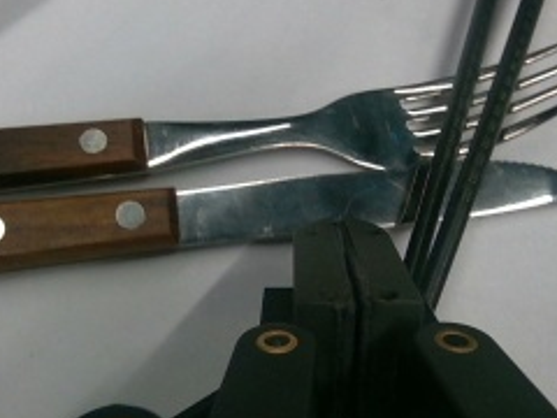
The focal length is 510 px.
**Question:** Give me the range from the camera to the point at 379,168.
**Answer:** 12.4 centimetres

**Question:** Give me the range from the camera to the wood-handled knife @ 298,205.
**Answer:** 11.7 centimetres

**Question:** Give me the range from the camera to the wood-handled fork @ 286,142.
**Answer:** 12.4 centimetres

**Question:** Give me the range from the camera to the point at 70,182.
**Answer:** 11.4 centimetres

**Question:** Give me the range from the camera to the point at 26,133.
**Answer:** 11.1 centimetres

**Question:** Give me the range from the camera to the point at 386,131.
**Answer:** 12.9 centimetres

